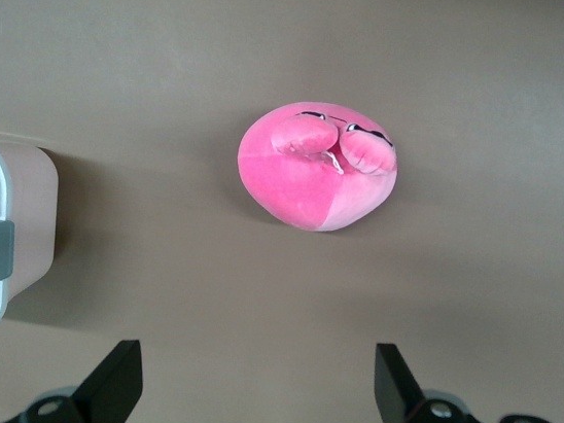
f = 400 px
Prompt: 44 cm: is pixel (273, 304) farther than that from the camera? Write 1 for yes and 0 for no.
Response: 1

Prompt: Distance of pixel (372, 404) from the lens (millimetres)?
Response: 590 mm

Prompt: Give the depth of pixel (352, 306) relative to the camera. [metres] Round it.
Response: 0.57 m

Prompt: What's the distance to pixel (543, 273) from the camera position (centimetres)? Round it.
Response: 55 cm

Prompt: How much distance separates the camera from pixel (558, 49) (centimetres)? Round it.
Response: 50 cm

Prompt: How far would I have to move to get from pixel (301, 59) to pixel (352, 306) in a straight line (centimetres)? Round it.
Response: 34 cm

